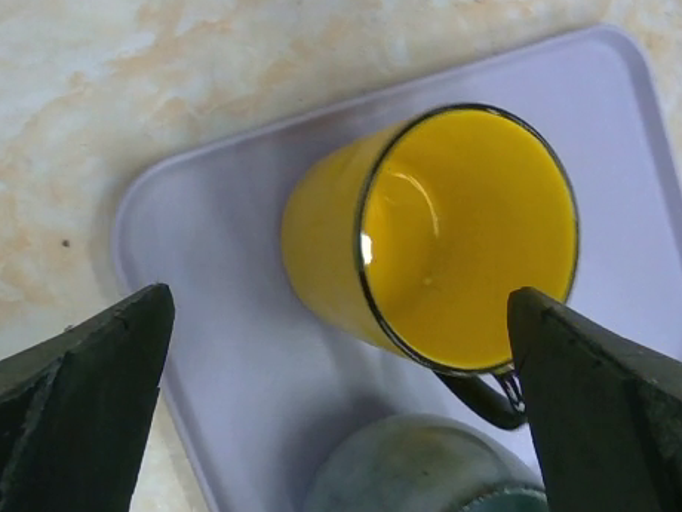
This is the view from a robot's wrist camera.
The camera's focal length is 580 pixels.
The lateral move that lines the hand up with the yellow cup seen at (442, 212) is 4.6 cm right.
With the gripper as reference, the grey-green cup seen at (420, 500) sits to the right.
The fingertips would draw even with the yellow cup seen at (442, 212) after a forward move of 9.2 cm.
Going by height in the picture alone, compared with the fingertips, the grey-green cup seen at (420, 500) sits lower.
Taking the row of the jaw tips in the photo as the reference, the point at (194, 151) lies above it.
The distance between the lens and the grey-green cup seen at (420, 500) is 18.6 cm.
